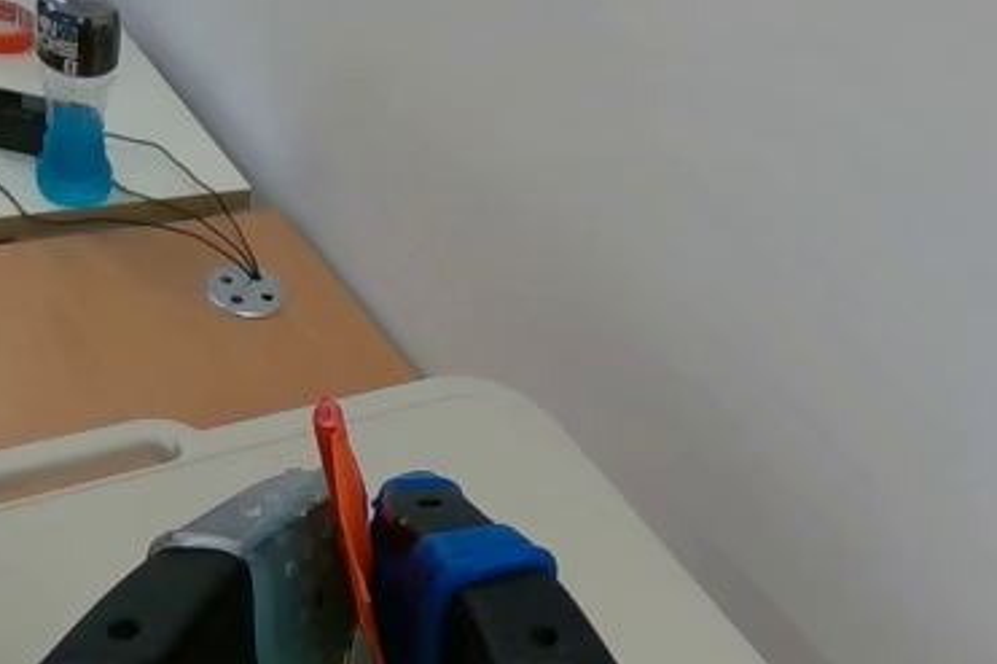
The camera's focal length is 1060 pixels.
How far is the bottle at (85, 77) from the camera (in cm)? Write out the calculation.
Real span ≈ 5.6 cm
Edges: (44, 77), (111, 77)
Apparent span = 111 - 44 = 67 px
Depth = focal length * real span / apparent span = 1060 * 5.6 / 67 = 88.6 cm
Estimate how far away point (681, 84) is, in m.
0.66
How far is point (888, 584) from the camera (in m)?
0.63
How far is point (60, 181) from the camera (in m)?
0.96
